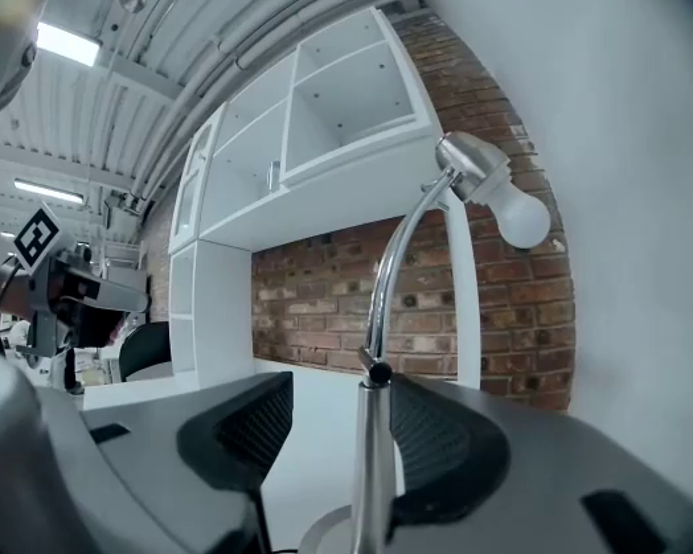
i need the depth for the spot at <240, 259>
A) 44.3 cm B) 69.2 cm
B) 69.2 cm
Is the spot at <505, 242> at a shallower depth than the spot at <314, 462>?
A) No B) Yes
B) Yes
Between the spot at <326, 421> and the spot at <328, 329>, what's closest to the camera?
A) the spot at <326, 421> B) the spot at <328, 329>
A) the spot at <326, 421>
The spot at <355, 217> — depth?
A) 86.2 cm B) 52.0 cm
B) 52.0 cm
How far would I have to move to get from the spot at <326, 421> to the spot at <328, 329> in a straight line?
A) 56.8 cm B) 28.5 cm C) 113.2 cm
B) 28.5 cm
More than 20 cm between the camera and the spot at <450, 113>?
A) Yes B) No
A) Yes
distance from the spot at <355, 217> to the spot at <505, 242>?
A) 40.2 cm B) 21.6 cm
A) 40.2 cm
